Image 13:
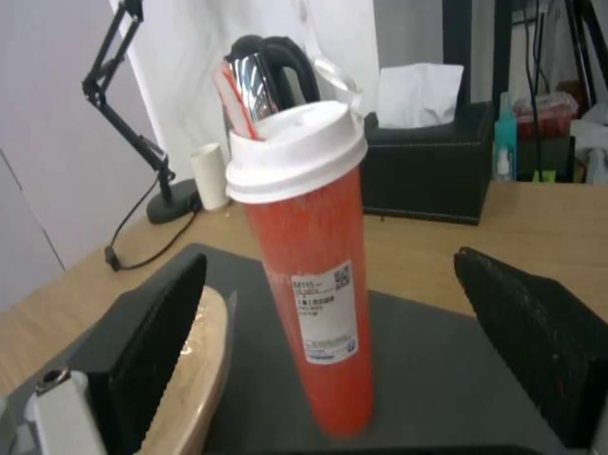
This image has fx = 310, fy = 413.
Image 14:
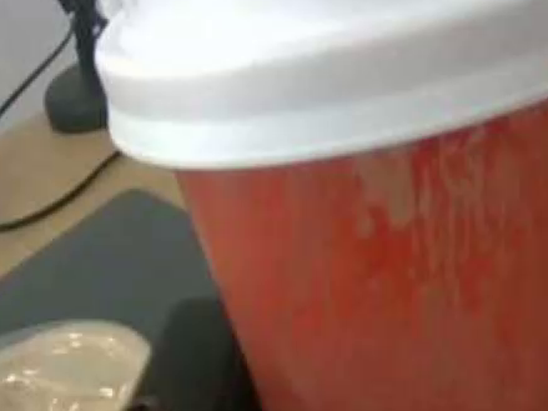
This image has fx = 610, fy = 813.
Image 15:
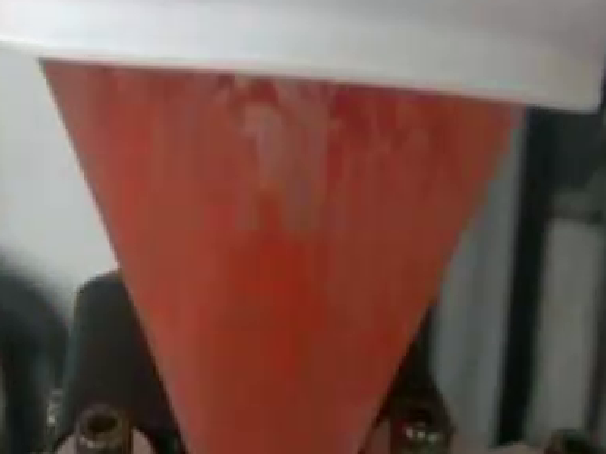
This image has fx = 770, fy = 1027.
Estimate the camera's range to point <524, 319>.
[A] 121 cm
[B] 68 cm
[A] 121 cm
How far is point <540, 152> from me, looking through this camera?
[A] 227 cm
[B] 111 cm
[B] 111 cm
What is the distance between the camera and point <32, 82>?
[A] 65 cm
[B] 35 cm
[A] 65 cm
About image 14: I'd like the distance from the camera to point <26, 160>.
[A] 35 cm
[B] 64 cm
[B] 64 cm
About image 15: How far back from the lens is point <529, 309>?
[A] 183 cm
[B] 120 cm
[B] 120 cm
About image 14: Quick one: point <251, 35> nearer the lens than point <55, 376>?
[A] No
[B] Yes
[B] Yes
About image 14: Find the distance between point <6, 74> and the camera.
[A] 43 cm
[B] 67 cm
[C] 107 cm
[C] 107 cm
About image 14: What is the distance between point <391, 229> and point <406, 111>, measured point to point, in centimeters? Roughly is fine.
1 cm
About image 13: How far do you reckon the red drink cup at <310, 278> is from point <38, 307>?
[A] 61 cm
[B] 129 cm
[A] 61 cm
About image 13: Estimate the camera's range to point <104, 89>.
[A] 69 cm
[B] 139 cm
[A] 69 cm
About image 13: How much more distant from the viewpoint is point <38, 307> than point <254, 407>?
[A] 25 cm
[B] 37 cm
[A] 25 cm
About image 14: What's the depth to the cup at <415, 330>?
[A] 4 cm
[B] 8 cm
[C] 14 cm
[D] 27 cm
[B] 8 cm
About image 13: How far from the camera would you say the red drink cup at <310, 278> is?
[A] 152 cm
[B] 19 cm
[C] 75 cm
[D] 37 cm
[B] 19 cm
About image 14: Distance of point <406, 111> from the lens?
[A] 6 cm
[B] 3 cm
[A] 6 cm
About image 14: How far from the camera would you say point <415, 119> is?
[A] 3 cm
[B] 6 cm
[B] 6 cm
